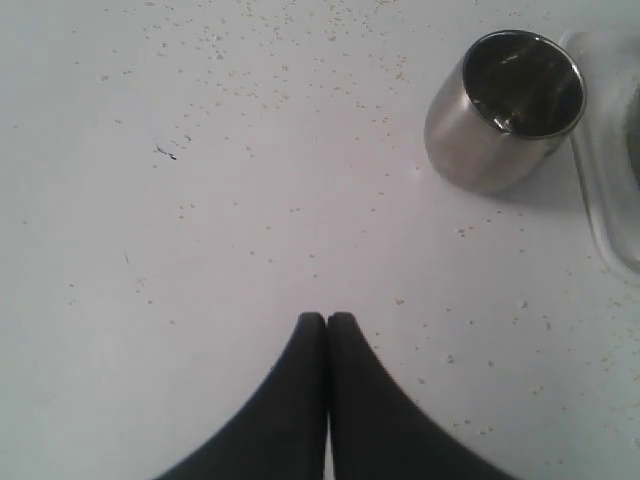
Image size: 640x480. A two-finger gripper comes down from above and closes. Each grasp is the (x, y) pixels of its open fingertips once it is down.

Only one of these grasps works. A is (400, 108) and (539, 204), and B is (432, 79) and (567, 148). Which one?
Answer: B

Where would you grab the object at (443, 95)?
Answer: [[432, 72], [567, 163]]

